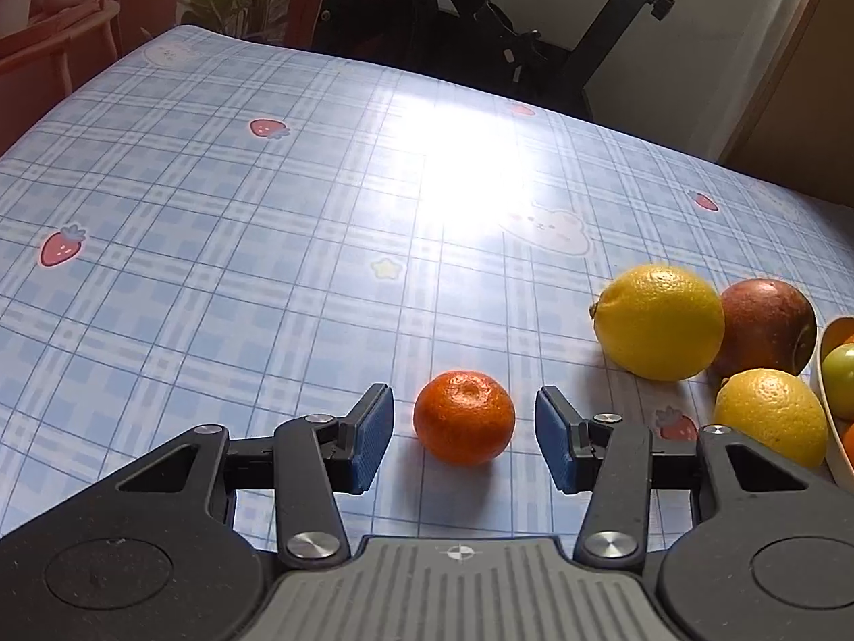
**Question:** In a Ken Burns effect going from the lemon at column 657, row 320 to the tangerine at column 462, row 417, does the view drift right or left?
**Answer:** Left

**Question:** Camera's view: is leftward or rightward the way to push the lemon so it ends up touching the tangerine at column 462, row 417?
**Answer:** Leftward

